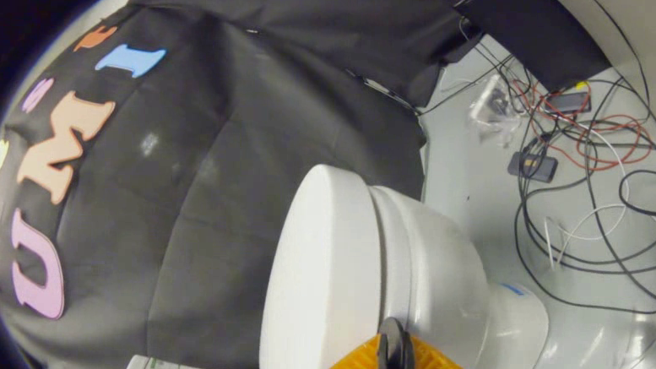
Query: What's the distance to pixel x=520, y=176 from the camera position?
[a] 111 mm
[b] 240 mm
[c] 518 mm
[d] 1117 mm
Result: c
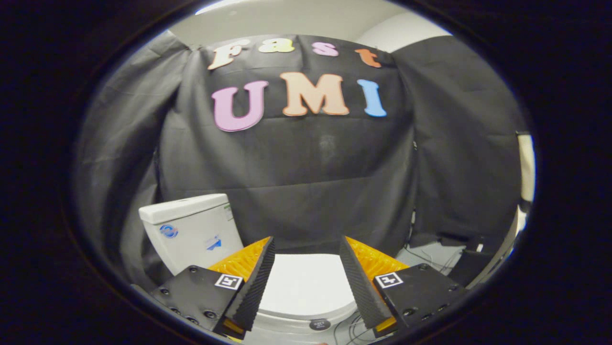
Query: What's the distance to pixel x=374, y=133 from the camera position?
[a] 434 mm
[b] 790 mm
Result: b
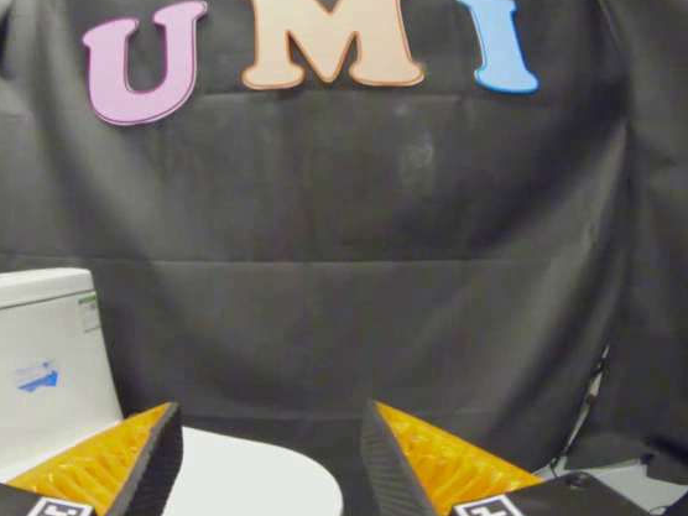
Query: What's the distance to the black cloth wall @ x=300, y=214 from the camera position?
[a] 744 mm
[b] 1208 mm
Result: a
